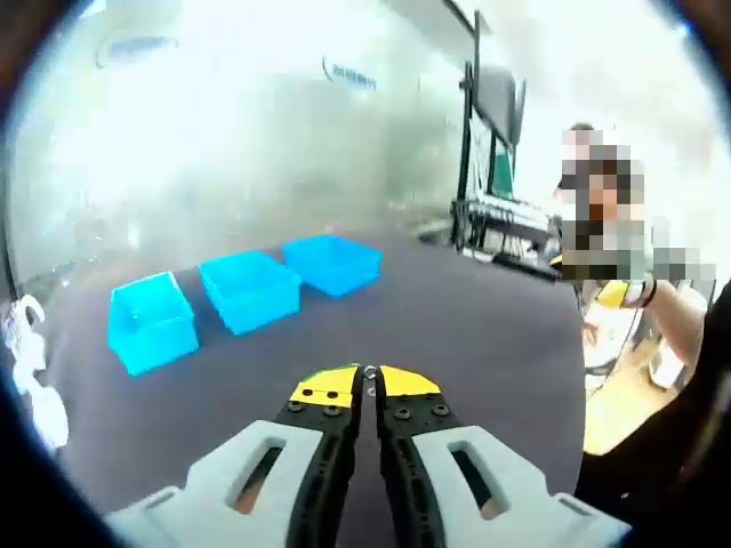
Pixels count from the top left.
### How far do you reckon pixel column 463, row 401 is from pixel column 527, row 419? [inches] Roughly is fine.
3 inches

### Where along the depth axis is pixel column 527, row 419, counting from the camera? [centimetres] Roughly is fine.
16 centimetres

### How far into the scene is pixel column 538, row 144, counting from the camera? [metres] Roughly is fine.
2.25 metres

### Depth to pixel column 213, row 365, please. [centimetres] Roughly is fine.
21 centimetres

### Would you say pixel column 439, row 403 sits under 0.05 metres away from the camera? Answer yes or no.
no

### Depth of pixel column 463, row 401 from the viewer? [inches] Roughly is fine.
8 inches

